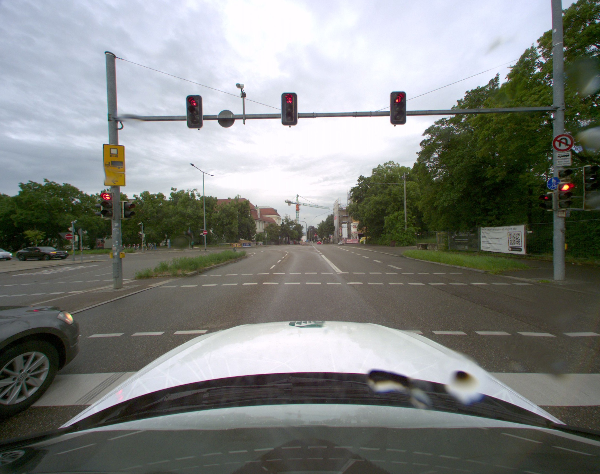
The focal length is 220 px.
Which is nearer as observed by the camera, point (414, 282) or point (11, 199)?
point (414, 282)

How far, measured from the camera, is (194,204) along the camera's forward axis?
50599 millimetres

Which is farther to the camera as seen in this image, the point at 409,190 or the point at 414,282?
the point at 409,190

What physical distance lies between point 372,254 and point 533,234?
1076 cm

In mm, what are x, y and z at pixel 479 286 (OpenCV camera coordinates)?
(5500, 1575, 7066)

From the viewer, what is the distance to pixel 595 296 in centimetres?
577

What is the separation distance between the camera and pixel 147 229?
1878 inches

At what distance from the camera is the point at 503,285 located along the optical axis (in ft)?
23.2

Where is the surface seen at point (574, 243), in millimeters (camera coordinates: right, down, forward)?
(13270, 357, 11030)

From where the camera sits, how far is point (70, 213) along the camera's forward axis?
44.5m

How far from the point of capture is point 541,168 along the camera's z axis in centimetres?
1028

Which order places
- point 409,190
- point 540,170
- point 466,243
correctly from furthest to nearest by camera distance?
point 409,190
point 466,243
point 540,170

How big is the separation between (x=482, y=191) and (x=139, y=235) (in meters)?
58.7

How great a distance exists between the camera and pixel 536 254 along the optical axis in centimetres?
1336

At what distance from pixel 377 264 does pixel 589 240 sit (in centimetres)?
959

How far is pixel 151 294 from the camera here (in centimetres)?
662

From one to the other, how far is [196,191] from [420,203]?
48.8 m

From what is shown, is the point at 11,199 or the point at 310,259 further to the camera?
the point at 11,199

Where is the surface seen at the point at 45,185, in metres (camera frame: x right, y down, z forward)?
(-47.29, -8.98, 41.12)

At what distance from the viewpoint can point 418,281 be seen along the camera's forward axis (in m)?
7.82

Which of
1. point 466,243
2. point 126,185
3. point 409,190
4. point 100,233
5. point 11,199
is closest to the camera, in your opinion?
point 126,185

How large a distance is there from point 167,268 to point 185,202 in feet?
154

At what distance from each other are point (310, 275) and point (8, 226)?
2651 inches
